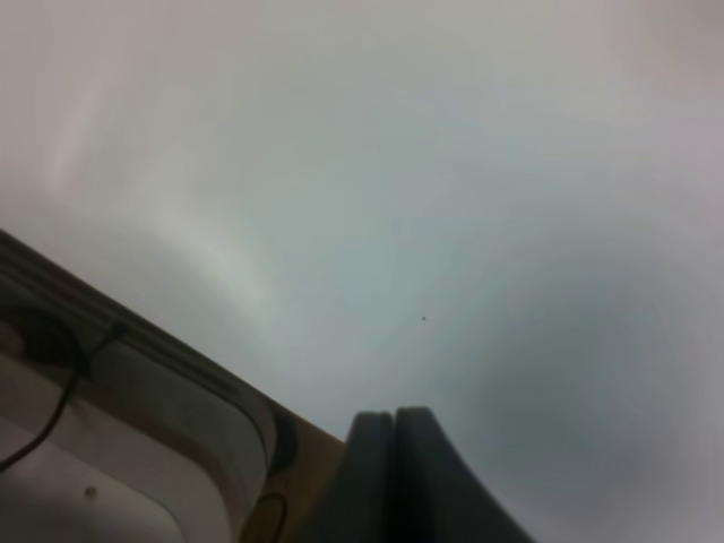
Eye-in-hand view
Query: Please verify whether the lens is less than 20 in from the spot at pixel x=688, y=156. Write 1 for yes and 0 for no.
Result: 1
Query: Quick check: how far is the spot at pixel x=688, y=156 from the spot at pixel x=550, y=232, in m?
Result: About 0.062 m.
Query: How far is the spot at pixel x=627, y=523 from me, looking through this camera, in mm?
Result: About 283 mm.
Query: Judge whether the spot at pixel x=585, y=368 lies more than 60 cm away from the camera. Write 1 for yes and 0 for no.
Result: 0
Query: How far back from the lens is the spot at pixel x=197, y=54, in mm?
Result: About 279 mm.
